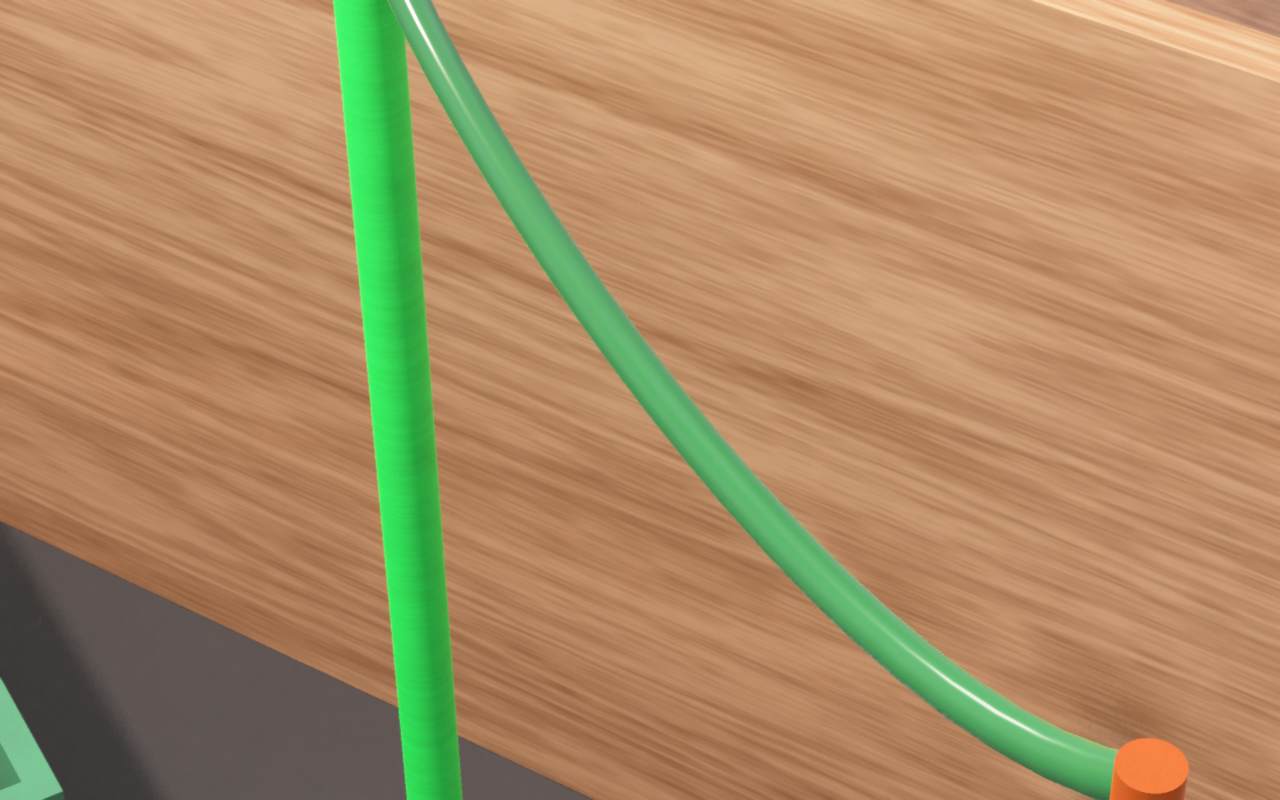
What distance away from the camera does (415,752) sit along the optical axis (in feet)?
3.188

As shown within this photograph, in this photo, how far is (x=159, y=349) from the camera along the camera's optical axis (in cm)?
132.5

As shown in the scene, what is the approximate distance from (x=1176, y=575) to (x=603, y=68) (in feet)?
0.831

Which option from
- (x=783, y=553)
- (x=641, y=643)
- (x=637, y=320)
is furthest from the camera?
(x=641, y=643)

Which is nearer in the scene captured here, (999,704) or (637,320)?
(999,704)

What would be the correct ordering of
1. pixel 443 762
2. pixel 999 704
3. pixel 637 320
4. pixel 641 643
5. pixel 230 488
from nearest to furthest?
pixel 999 704
pixel 443 762
pixel 637 320
pixel 641 643
pixel 230 488

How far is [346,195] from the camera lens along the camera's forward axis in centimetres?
120.1

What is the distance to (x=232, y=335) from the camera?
1291 mm

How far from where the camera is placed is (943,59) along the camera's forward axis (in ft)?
3.293

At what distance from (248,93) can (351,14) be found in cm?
41.2

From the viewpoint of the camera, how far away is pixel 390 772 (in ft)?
3.784

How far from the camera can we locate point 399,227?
837 millimetres

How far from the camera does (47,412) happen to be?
1.398m

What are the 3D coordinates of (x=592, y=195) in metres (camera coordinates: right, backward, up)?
(-0.016, -1.128, 0.070)

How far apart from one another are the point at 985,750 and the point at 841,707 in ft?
0.199

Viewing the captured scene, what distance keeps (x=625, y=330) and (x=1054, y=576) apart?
1.421 feet

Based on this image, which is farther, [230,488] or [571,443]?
[230,488]

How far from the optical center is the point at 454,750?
977mm

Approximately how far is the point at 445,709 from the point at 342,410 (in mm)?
337

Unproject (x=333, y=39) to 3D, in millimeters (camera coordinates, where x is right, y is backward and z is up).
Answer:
(-108, -1153, 127)

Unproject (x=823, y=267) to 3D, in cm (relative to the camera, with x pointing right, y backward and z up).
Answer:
(6.1, -108.7, 4.4)

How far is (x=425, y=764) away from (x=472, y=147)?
11.01 inches

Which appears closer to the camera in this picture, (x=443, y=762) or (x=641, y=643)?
(x=443, y=762)
